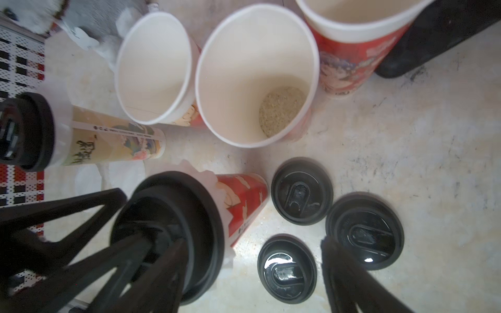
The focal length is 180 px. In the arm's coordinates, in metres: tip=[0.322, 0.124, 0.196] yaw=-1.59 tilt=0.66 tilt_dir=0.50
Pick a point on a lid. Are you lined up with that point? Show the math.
Lid: pixel (364, 225)
Spot straight below the gripper: (295, 203)
Error right in the image ≈ 0.084 m
Error up in the image ≈ -0.019 m
Image right, in the arm's axes = (cos(yaw), sin(yaw)) = (cos(-1.59), sin(-1.59)) = (-0.019, -1.000)
Image up, in the arm's axes = (-sin(yaw), cos(yaw)) = (1.000, -0.019)
Move = error right × image right + error up × image up = 0.084 × (-0.019, -1.000) + (-0.019) × (1.000, -0.019) = (-0.021, -0.084) m
New position = tip + move = (0.322, 0.124) + (-0.021, -0.084) = (0.301, 0.040) m
Distance to move = √((-0.021)² + (-0.084)²) = 0.087 m
Lined up (within 0.02 m)? 0.087 ≥ 0.02, so no
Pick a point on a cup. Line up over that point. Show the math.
Cup: pixel (260, 52)
Spot straight below the gripper: (295, 203)
Error right in the image ≈ -0.011 m
Error up in the image ≈ 0.136 m
Image right, in the arm's axes = (cos(yaw), sin(yaw)) = (cos(-1.59), sin(-1.59)) = (-0.019, -1.000)
Image up, in the arm's axes = (-sin(yaw), cos(yaw)) = (1.000, -0.019)
Move = error right × image right + error up × image up = -0.011 × (-0.019, -1.000) + 0.136 × (1.000, -0.019) = (0.136, 0.008) m
New position = tip + move = (0.322, 0.124) + (0.136, 0.008) = (0.458, 0.132) m
Distance to move = √(0.136² + 0.008²) = 0.136 m
Lined up to begin with (within 0.02 m)? 0.136 ≥ 0.02, so no
